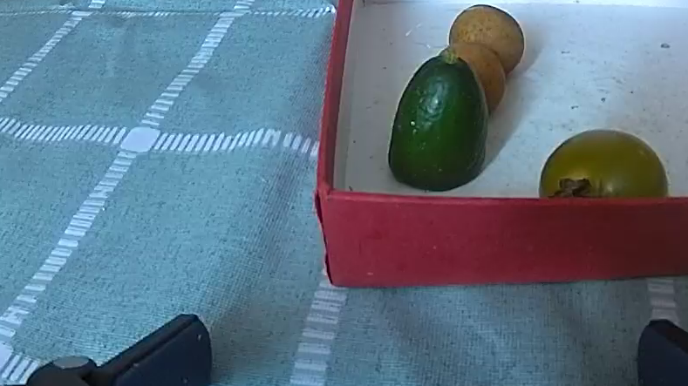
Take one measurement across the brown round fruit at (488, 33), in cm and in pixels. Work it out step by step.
Real size: about 2.8 cm
Opposite edges: (457, 17), (523, 52)
Apparent size = sqrt((523 - 457)^2 + (52 - 17)^2) = 75 px
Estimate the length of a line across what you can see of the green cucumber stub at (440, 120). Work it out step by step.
Real size: about 2.7 cm
Opposite edges: (395, 117), (486, 123)
Apparent size = sqrt((486 - 395)^2 + (123 - 117)^2) = 91 px
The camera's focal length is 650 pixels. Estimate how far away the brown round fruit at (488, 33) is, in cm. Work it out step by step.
Depth = focal length * real size / apparent size = 650 * 2.8 / 75 = 24.3 cm
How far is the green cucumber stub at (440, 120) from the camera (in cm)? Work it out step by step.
Depth = focal length * real size / apparent size = 650 * 2.7 / 91 = 19.3 cm
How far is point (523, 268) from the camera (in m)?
0.165
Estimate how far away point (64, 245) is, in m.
0.179
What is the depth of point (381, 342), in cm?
15.7
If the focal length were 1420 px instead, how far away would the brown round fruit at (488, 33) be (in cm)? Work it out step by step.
Depth = focal length * real size / apparent size = 1420 * 2.8 / 75 = 53.0 cm
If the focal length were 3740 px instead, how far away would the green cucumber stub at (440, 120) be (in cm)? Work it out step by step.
Depth = focal length * real size / apparent size = 3740 * 2.7 / 91 = 111.0 cm
